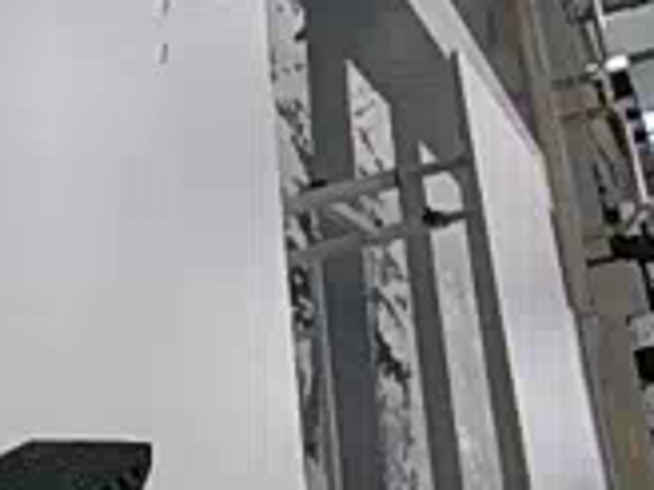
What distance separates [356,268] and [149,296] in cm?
231.3

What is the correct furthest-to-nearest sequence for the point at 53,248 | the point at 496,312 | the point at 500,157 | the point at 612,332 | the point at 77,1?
the point at 612,332
the point at 500,157
the point at 496,312
the point at 77,1
the point at 53,248

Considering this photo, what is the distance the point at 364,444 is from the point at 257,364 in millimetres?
2030

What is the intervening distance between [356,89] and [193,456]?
2821 millimetres

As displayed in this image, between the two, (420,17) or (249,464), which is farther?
(420,17)

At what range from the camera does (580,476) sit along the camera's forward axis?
1.434 meters

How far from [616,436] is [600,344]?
743mm

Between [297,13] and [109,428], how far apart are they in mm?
2556

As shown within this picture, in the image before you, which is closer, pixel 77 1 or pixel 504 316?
pixel 77 1

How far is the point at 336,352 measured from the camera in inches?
99.29

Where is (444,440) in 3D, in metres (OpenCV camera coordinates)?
(0.427, 0.696, 3.121)

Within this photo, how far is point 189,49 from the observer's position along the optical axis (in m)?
0.593

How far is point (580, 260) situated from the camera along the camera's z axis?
6.705m

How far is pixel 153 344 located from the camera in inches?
19.24

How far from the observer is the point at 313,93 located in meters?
2.805

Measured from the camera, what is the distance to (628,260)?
678.9 cm

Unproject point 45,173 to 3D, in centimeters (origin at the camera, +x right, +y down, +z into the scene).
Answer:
(-13.4, -3.6, 44.6)

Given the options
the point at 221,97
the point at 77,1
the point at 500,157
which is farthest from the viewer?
the point at 500,157

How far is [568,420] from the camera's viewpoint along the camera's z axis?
4.762ft

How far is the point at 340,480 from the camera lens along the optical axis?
7.551 ft

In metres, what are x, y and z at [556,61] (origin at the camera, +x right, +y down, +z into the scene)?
(2.158, -1.731, 7.872)

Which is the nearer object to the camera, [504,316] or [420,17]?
[504,316]

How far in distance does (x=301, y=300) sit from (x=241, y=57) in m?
1.728
